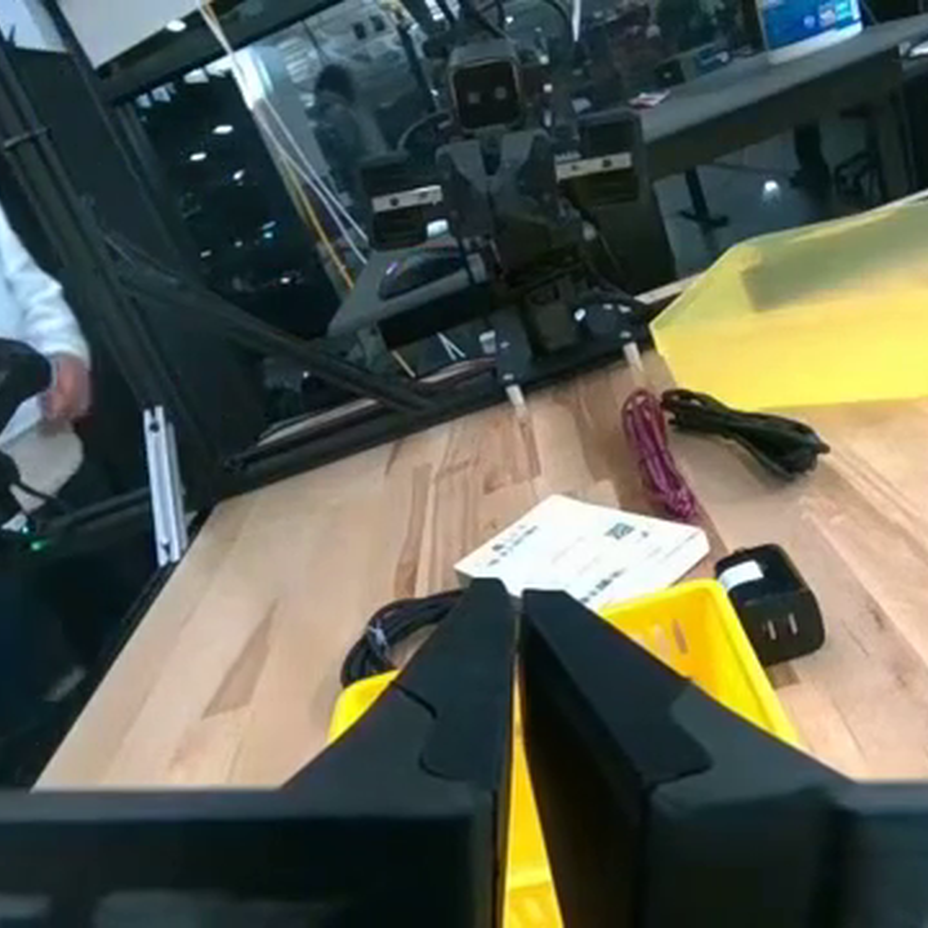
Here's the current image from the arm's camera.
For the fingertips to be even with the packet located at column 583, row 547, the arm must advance 13.0 in.
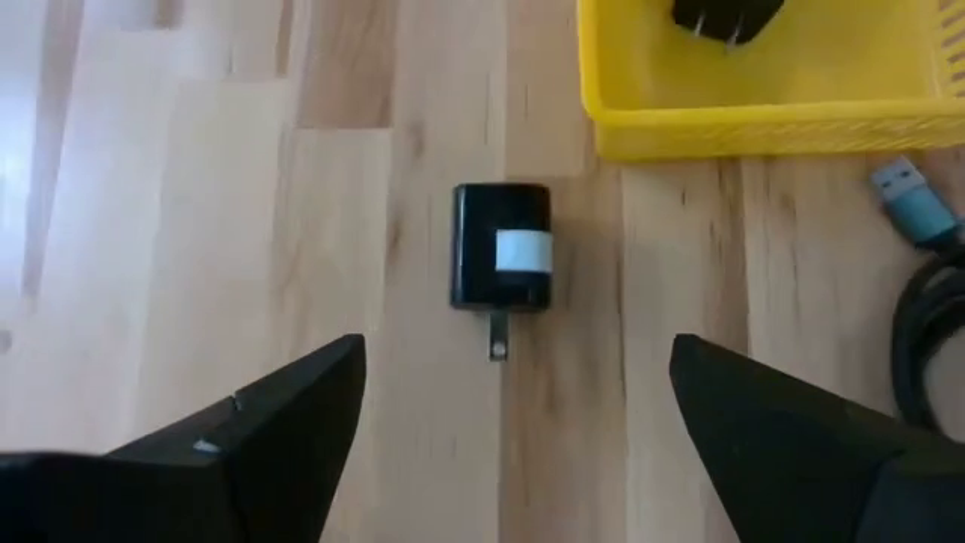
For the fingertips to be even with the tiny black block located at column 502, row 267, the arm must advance 1.8 in.
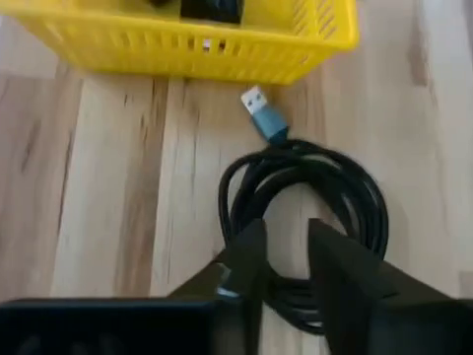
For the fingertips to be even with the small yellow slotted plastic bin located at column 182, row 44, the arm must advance 2.5 in.
